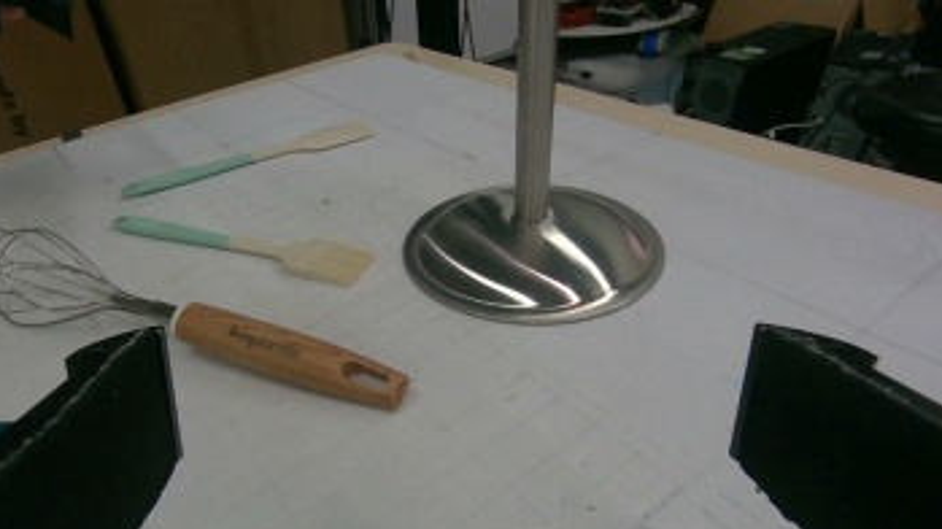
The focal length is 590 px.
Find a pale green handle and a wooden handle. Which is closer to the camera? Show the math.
Pale green handle: pixel (174, 179), depth ~ 46.5 cm
Wooden handle: pixel (279, 352), depth ~ 26.5 cm
Depths: 26.5 < 46.5
Closer to the camera: wooden handle
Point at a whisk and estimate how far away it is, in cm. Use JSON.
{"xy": [36, 282], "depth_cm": 37.2}
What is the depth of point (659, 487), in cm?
21.2
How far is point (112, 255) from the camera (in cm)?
38.8
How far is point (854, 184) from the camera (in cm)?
36.6
